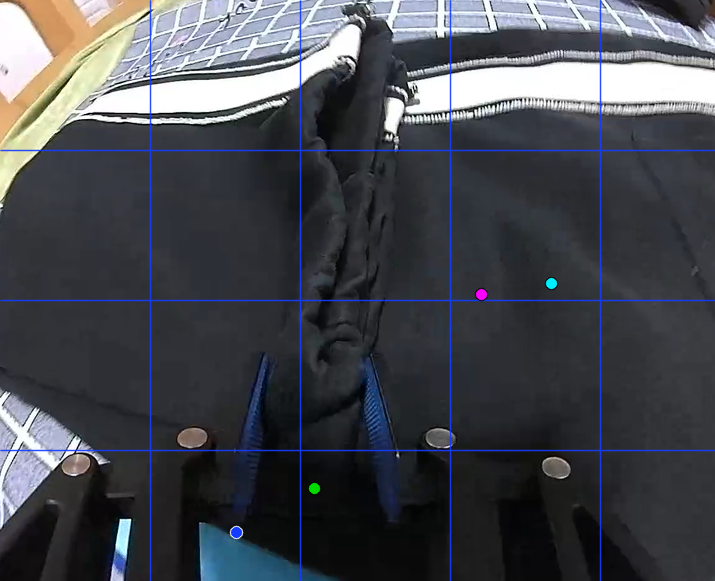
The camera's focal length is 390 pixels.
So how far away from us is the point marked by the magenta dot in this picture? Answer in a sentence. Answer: The point marked by the magenta dot lies at roughly 133 millimeters from the camera.
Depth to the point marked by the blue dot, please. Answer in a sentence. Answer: The z-distance from the camera to the point marked by the blue dot is 106 millimeters.
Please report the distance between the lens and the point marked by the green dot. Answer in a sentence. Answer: In this image, the depth of the point marked by the green dot is roughly 106 millimeters.
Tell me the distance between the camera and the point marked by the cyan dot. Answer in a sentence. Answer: Relative to the camera, the point marked by the cyan dot sits at a depth of 128 millimeters.
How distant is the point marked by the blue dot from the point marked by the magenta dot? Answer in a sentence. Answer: The straight-line distance between the point marked by the magenta dot and the point marked by the blue dot is 117 millimeters.
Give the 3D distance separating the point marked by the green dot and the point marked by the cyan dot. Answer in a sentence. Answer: From the point marked by the green dot to the point marked by the cyan dot it is 105 millimeters.
